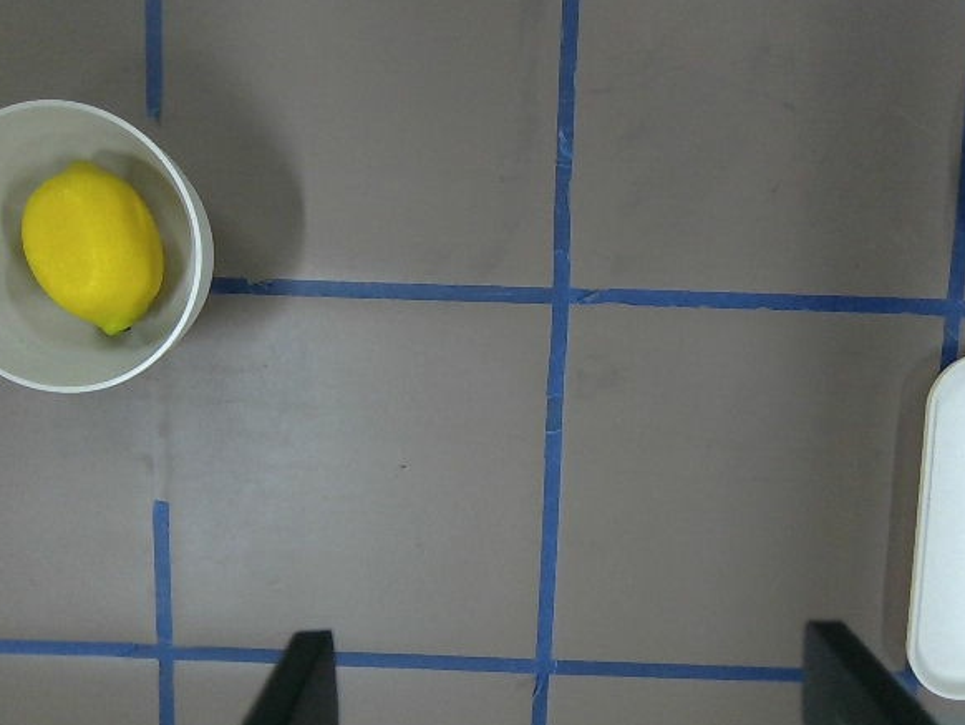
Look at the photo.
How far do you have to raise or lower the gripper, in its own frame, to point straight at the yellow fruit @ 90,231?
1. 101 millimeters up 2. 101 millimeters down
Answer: 1. 101 millimeters up
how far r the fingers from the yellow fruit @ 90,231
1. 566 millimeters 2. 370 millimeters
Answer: 2. 370 millimeters
